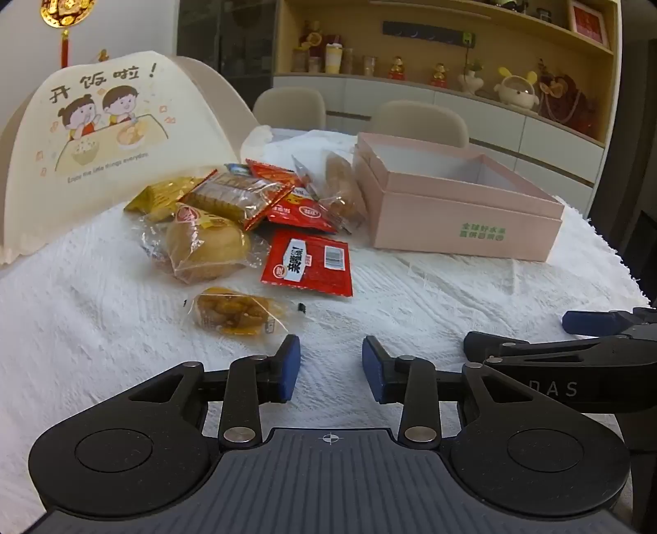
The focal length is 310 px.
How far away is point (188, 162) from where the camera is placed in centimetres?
35.8

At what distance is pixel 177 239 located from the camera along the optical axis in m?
0.198

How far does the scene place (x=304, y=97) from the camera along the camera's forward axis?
126.2 cm

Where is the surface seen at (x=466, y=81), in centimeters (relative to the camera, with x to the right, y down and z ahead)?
(66.2, -91.2, 115.9)

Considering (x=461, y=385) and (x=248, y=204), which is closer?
(x=461, y=385)

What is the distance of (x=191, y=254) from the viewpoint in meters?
0.188

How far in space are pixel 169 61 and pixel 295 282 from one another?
0.428 meters

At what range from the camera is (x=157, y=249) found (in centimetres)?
21.7

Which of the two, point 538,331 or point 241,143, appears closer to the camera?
point 538,331

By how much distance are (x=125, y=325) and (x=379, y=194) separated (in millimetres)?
220

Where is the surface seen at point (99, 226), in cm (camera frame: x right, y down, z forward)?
(-24.8, -4.8, 26.0)

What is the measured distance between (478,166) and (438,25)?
1.309m

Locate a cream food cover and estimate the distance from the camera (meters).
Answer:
[103, 136], 0.289 meters

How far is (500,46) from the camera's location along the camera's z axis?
1007mm

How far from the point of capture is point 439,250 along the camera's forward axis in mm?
263

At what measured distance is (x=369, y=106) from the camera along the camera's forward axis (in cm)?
125.0

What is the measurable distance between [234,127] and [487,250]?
0.662m

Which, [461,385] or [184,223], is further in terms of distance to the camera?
[184,223]
